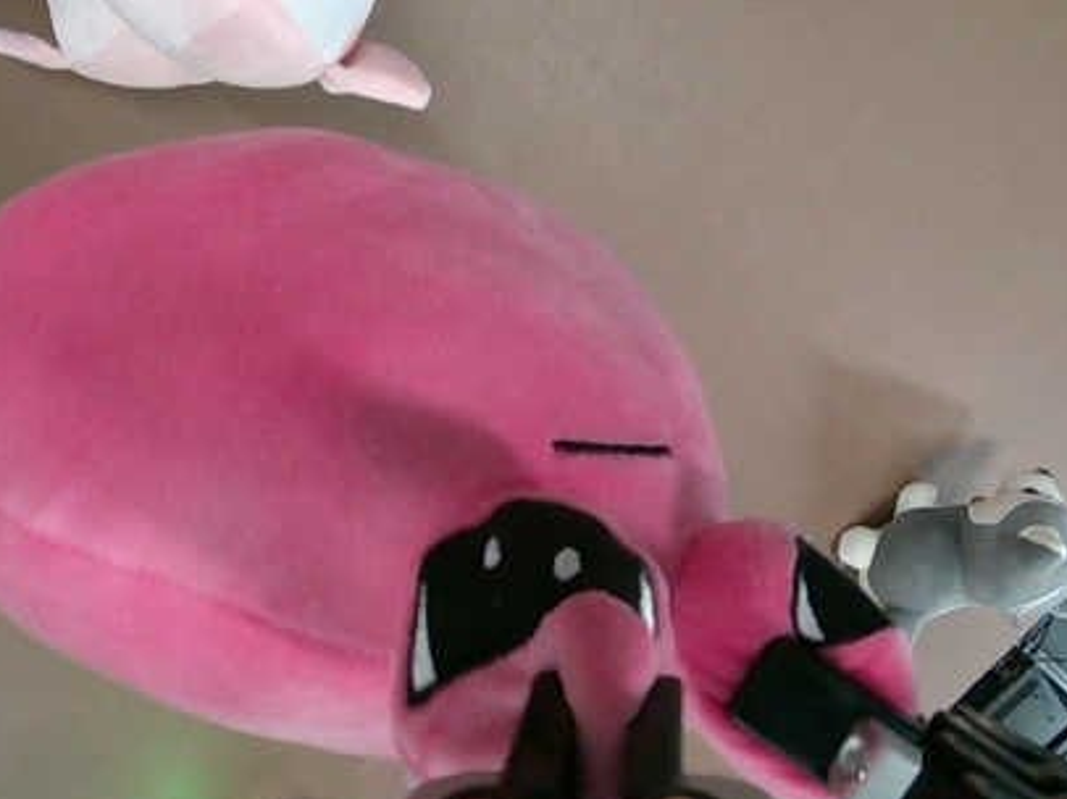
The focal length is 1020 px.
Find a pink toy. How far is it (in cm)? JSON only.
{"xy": [264, 403], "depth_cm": 20.5}
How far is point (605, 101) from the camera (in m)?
0.600
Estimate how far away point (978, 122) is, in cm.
75.5
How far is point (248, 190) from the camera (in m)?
0.219
